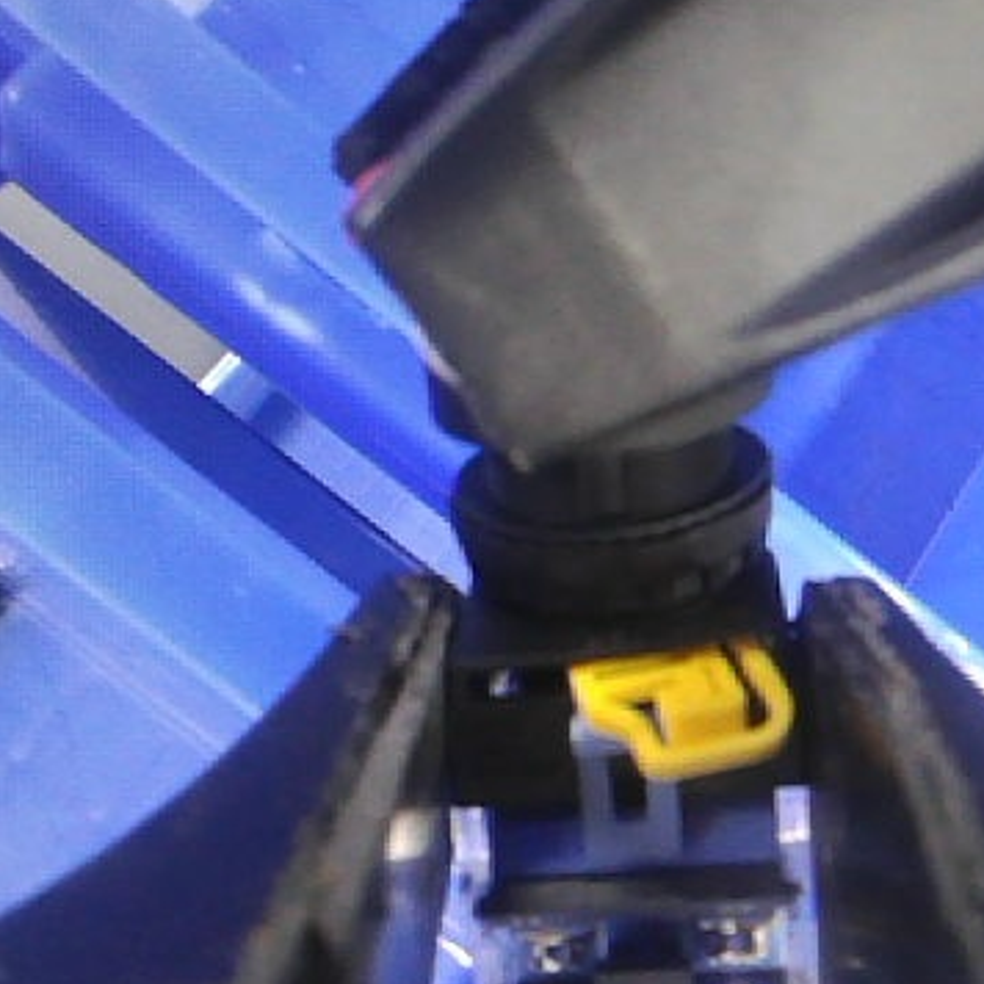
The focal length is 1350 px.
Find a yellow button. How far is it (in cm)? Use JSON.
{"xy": [675, 706], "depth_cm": 10.3}
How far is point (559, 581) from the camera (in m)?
0.11
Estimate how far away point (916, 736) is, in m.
0.09
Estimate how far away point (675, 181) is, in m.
0.09
